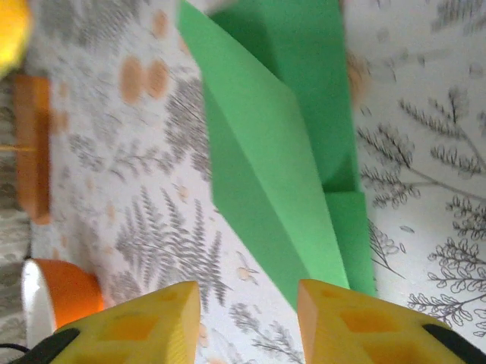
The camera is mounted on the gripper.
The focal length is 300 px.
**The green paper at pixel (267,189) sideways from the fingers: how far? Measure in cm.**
1.1 to the right

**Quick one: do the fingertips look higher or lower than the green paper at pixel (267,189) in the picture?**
lower

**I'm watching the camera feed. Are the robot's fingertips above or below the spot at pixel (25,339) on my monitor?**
above

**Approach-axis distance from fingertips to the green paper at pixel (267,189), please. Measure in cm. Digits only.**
6.9

